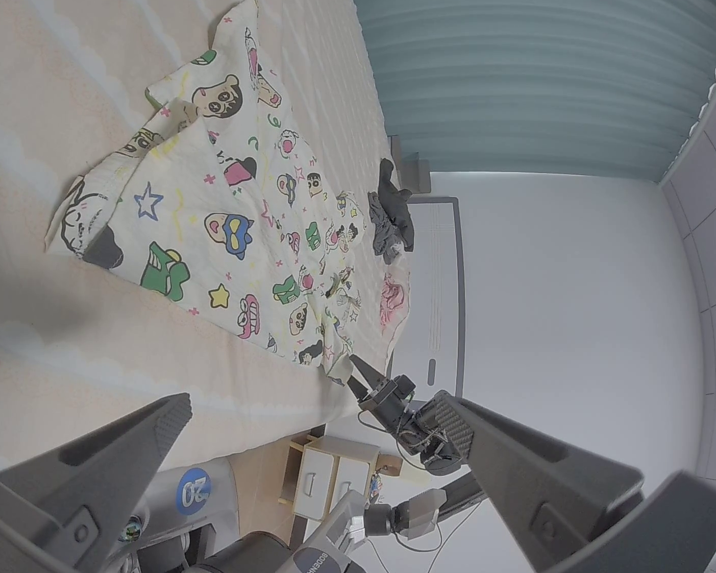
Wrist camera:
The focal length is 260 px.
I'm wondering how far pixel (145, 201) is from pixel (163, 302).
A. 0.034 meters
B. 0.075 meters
B. 0.075 meters
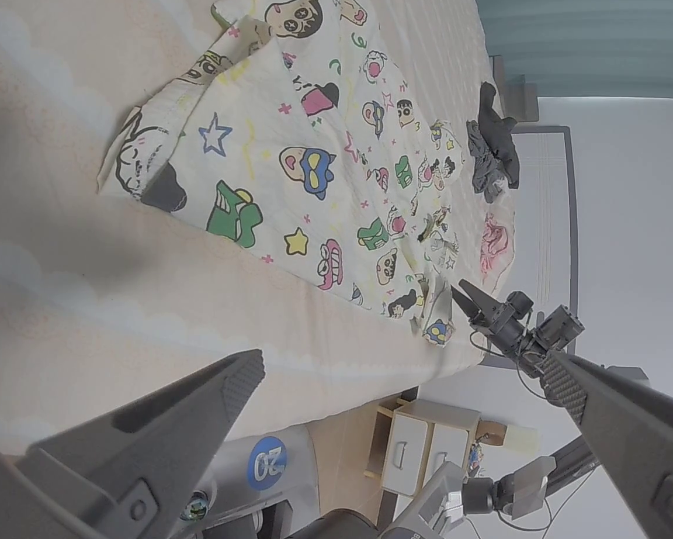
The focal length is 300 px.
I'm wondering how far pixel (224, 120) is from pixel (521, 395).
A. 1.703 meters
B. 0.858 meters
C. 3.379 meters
A. 1.703 meters
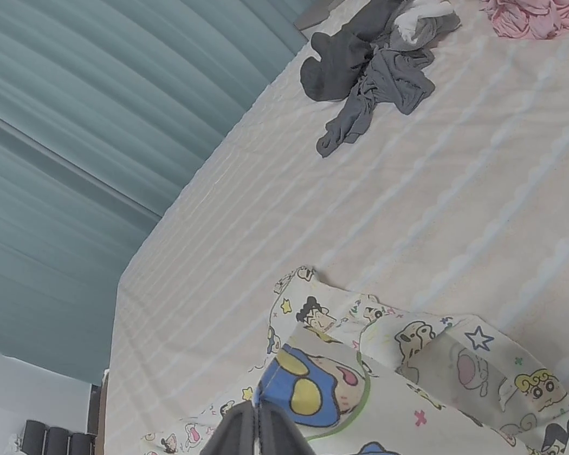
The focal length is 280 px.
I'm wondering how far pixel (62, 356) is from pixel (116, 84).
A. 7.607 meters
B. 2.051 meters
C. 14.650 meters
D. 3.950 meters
B. 2.051 meters
